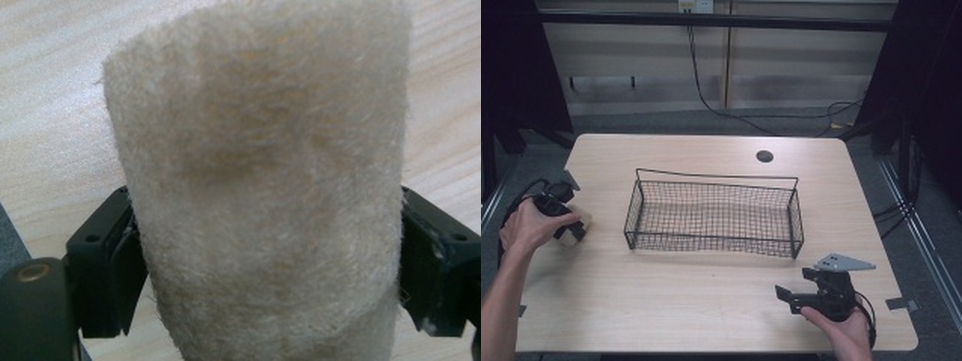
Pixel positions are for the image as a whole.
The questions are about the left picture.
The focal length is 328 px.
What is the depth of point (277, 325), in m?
0.063
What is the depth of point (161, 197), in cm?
6.1
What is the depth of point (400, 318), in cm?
12.5
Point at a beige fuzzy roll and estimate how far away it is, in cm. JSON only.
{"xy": [263, 187], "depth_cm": 5.5}
